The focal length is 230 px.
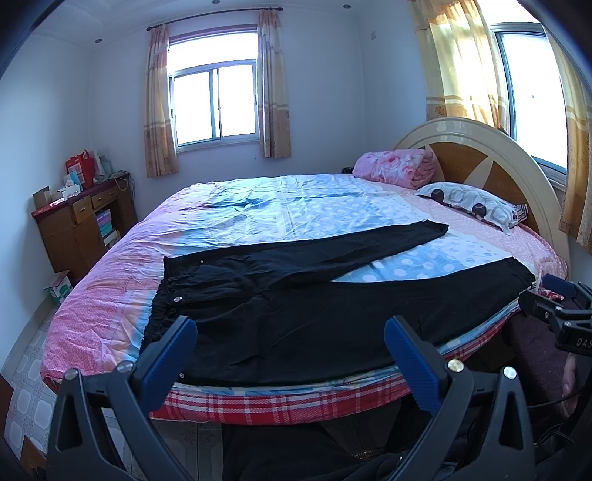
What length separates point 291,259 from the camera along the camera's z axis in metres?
0.56

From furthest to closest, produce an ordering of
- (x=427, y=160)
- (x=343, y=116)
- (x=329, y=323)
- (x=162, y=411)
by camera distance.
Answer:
1. (x=343, y=116)
2. (x=427, y=160)
3. (x=329, y=323)
4. (x=162, y=411)

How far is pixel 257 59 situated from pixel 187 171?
148.8 centimetres

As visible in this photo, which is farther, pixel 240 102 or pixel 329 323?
pixel 240 102

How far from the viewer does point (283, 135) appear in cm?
217.7

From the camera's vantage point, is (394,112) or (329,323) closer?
(329,323)

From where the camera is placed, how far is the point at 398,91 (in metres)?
1.56

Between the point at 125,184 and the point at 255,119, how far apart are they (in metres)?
1.60

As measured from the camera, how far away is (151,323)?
36.3cm

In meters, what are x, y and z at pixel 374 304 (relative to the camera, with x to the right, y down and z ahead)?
(0.161, 0.097, 0.398)

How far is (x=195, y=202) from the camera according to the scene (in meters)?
1.08

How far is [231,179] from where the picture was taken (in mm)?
2367

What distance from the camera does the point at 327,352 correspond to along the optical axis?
320 millimetres

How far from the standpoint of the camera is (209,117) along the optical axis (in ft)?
6.85

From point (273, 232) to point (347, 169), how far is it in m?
1.69

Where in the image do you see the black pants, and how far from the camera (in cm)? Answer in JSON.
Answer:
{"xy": [296, 296], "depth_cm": 42.5}

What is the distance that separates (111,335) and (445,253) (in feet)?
2.68

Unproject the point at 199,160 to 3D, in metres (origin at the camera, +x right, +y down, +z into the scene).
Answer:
(-0.985, -1.017, 2.203)

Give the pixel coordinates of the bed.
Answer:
(93, 296)
